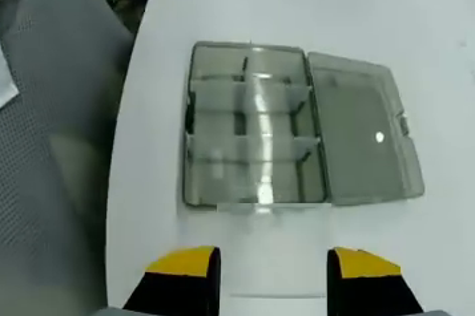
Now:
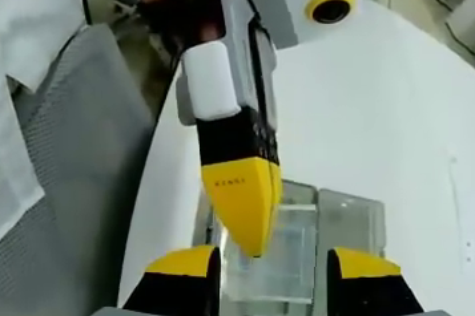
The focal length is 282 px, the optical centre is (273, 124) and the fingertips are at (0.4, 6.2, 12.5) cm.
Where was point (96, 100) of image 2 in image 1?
[67, 10]
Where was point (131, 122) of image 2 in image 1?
[106, 36]
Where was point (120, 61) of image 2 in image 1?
out of view
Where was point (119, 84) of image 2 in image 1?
[90, 0]
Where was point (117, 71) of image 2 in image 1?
out of view
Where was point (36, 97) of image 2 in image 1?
[11, 6]
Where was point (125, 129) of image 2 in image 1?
[102, 43]
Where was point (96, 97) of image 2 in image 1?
[67, 8]
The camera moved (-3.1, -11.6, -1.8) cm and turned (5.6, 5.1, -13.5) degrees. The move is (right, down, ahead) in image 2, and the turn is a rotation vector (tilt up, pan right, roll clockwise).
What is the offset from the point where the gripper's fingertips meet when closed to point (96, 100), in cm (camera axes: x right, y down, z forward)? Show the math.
Same point in image 1: (67, 10)
Lens distortion: too large to triangulate
Depth ≈ 21.6 cm
Right of the camera ≈ -15.8 cm
Down from the camera ≈ -2.2 cm
Offset = (right, down, depth) − fingertips = (-15.8, -2.2, 21.6) − (0.4, 6.2, 12.5) = (-16.2, -8.4, 9.1) cm
Would the fingertips close on that exact spot? no
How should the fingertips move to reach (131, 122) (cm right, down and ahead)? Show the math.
Same point in image 1: (106, 36)
Lens distortion: too large to triangulate
Depth ≈ 28.0 cm
Right of the camera ≈ -15.5 cm
Down from the camera ≈ -0.2 cm
Offset = (right, down, depth) − fingertips = (-15.5, -0.2, 28.0) − (0.4, 6.2, 12.5) = (-15.9, -6.4, 15.5) cm
Would the fingertips close on that exact spot? no
